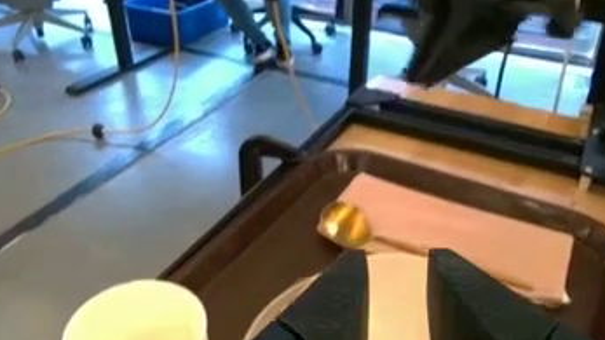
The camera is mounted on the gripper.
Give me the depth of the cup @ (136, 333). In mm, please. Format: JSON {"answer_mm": 367}
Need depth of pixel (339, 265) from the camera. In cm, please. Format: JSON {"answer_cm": 9.4}
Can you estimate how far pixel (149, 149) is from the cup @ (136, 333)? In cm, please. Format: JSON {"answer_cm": 204.6}
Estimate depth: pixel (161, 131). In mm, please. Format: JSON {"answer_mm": 2466}
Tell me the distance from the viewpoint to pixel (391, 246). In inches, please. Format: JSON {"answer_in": 21.9}
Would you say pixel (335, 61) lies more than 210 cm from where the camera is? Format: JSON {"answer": true}
